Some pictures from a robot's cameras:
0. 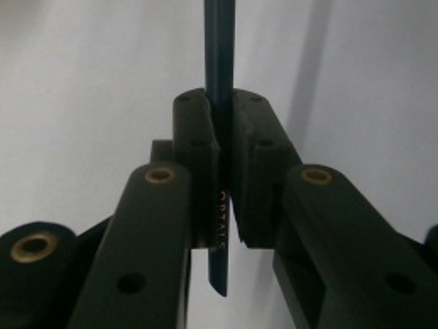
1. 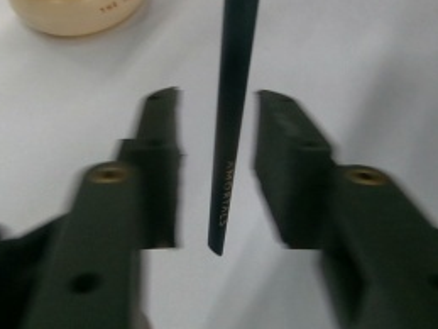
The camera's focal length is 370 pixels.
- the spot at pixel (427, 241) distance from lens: 0.065 m
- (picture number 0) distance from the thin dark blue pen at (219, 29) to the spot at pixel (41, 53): 0.142 m
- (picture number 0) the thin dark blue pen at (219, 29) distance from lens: 0.083 m
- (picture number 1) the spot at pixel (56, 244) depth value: 0.062 m
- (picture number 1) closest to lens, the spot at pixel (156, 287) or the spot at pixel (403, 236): the spot at pixel (403, 236)
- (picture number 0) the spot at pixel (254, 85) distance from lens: 0.155 m
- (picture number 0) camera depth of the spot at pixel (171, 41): 0.170 m
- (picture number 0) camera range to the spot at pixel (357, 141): 0.140 m
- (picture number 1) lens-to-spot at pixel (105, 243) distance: 0.062 m
